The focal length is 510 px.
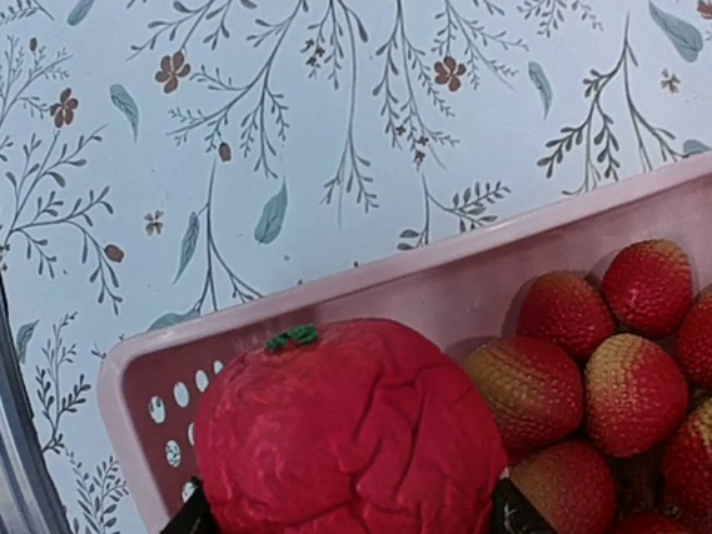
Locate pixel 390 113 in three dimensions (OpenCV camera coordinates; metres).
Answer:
(0.014, -0.062, 0.199)

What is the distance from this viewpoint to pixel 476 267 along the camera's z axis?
196 mm

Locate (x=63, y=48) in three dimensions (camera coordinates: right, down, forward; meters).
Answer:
(-0.151, -0.111, 0.213)

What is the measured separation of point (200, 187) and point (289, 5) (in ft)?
0.295

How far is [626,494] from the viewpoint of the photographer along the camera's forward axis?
0.137 metres

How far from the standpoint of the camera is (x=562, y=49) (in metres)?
0.190

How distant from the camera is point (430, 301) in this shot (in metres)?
0.199

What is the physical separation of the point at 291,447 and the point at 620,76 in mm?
201

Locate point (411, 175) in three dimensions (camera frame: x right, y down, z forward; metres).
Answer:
(0.022, -0.036, 0.200)

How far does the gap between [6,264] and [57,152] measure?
6.7 centimetres

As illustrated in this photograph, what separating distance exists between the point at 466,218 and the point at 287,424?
0.141m

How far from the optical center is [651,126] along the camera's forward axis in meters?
0.188

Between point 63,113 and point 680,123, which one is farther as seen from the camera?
point 63,113

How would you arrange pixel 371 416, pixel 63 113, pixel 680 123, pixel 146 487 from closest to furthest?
1. pixel 371 416
2. pixel 146 487
3. pixel 680 123
4. pixel 63 113

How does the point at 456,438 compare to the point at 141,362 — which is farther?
the point at 141,362

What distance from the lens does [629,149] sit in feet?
0.622

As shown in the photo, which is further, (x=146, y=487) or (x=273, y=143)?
(x=273, y=143)

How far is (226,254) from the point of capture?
8.23 inches

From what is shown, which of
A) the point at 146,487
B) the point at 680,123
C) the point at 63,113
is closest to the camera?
the point at 146,487

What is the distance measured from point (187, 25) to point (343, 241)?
124 mm

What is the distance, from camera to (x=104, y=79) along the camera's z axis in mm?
211

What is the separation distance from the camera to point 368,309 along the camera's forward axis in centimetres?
20.2

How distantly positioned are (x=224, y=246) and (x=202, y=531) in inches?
5.74
